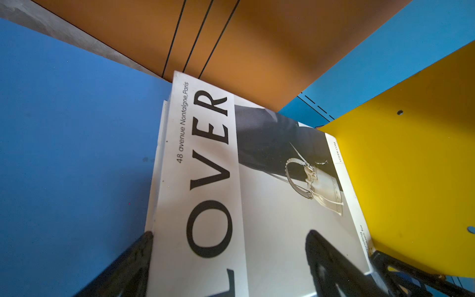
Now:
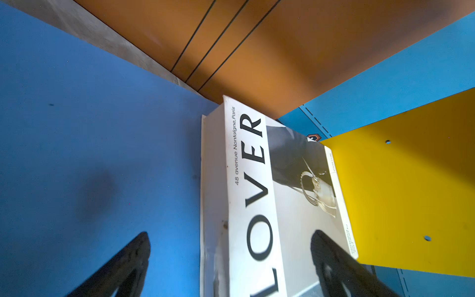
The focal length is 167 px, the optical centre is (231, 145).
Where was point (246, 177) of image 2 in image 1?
[195, 155]
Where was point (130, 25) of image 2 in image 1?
[117, 36]
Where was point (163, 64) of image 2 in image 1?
[153, 70]
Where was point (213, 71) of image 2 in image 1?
[201, 70]
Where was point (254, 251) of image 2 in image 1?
[198, 244]
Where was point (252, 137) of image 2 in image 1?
[212, 115]
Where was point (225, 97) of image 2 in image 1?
[176, 72]
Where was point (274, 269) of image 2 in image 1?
[230, 270]
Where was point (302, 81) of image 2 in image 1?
[296, 67]
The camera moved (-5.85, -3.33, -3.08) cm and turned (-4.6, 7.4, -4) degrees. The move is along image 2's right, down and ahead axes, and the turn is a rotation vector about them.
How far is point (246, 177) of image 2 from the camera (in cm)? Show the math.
Match in image 1: (195, 155)
Lens distortion: small
With the camera's turn undone = (195, 155) rotated by (4.6, -7.4, 4) degrees = (172, 138)
Parallax in x = 172 - 246 = -74 px
Pixels from centre = 172 - 231 = -59 px
Depth = (focal length * move right - pixels from centre * move ahead) / parallax = (167 * (-5.85) - (-59) * (-3.08)) / (-74) = (-976.95 - 181.72) / (-74) = -1158.67 / (-74) = 15.7 cm
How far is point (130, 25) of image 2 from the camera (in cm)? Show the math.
Match in image 1: (117, 36)
Lens distortion: small, but non-square pixels can throw off triangulation
Depth by eye: about 30.9 cm
